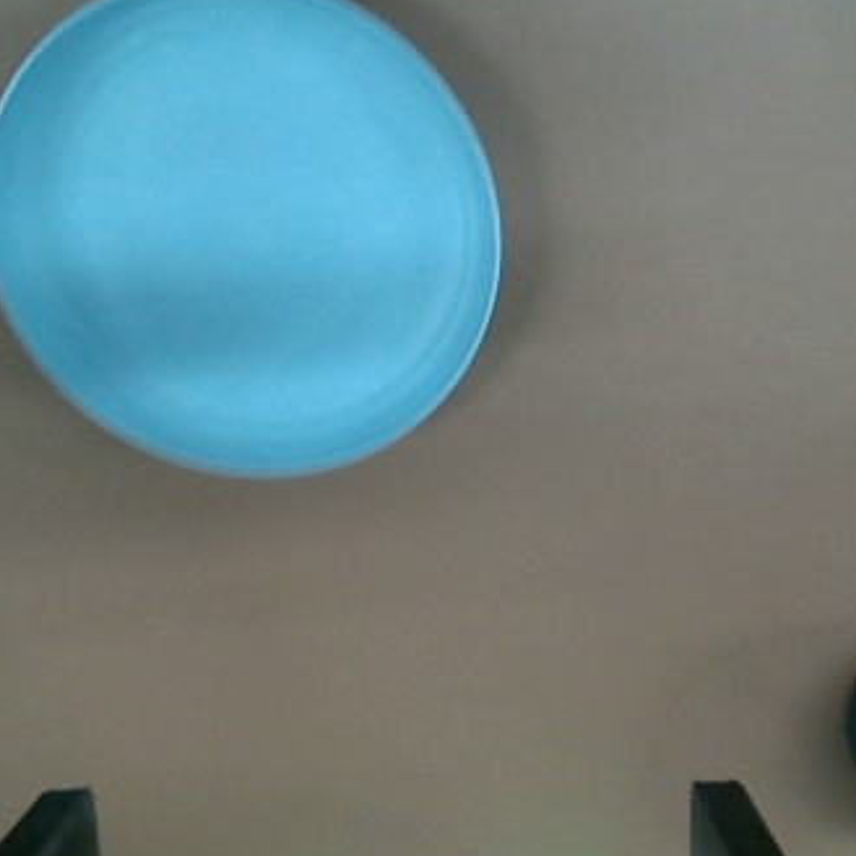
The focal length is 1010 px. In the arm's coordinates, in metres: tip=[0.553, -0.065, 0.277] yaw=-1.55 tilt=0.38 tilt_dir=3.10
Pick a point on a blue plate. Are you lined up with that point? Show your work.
Blue plate: at (243, 217)
Spot straight below the gripper: (445, 251)
Offset right in the picture ~ -0.081 m
Offset up in the picture ~ 0.014 m
Picture right, in the arm's axes = (cos(yaw), sin(yaw)) = (cos(-1.55), sin(-1.55)) = (0.021, -1.000)
Picture up, in the arm's axes = (-sin(yaw), cos(yaw)) = (1.000, 0.021)
Move = offset right * picture right + offset up * picture up = -0.081 * (0.021, -1.000) + 0.014 * (1.000, 0.021) = (0.012, 0.081) m
New position = tip + move = (0.553, -0.065) + (0.012, 0.081) = (0.565, 0.016) m
Length of the move = sqrt(0.012**2 + 0.081**2) = 0.082 m
Lined up (within 0.02 m)? 0.082 >= 0.02, so no
